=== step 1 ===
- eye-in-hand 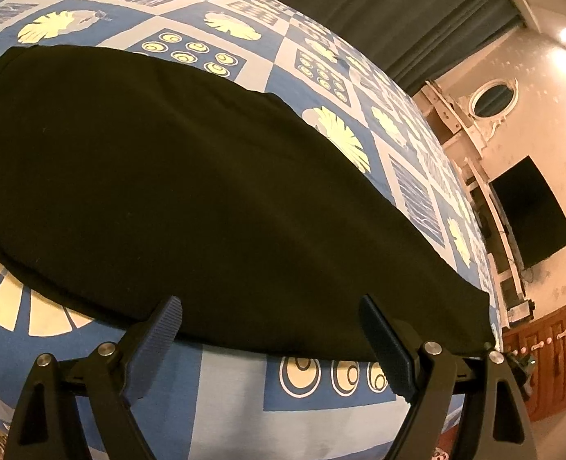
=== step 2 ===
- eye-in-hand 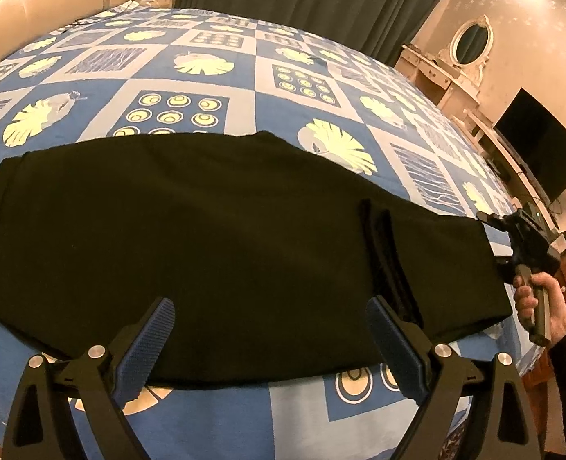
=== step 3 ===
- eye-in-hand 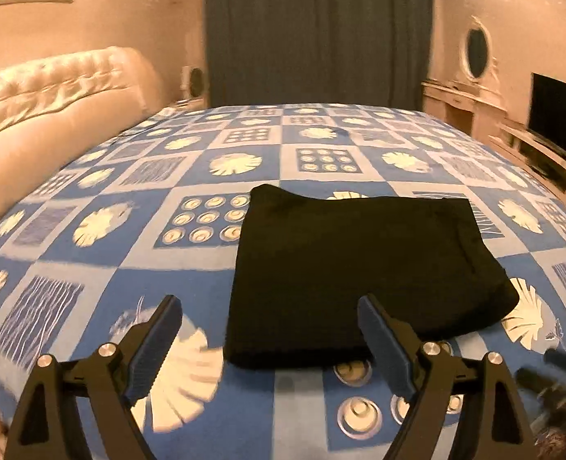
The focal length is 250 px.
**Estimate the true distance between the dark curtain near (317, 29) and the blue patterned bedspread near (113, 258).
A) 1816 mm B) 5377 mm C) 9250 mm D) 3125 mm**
D

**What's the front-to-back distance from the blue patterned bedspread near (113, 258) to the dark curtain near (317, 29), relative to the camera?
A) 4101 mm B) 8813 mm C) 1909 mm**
C

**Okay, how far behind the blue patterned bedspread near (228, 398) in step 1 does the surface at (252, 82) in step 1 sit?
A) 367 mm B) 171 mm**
B

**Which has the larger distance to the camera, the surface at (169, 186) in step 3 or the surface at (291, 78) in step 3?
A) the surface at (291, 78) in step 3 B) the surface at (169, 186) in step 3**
A

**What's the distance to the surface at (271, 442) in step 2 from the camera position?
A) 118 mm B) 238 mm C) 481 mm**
A

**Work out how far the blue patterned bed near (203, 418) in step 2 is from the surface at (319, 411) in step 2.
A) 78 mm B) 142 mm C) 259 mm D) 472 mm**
A

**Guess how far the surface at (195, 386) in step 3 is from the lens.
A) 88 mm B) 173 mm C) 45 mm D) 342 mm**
B

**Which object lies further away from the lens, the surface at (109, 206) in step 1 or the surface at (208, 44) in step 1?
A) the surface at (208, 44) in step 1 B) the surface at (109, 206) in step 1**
A

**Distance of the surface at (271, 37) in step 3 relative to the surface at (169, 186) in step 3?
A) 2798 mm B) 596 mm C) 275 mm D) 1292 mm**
A

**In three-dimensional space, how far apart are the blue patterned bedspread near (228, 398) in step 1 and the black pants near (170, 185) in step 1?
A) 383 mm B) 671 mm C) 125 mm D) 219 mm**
C

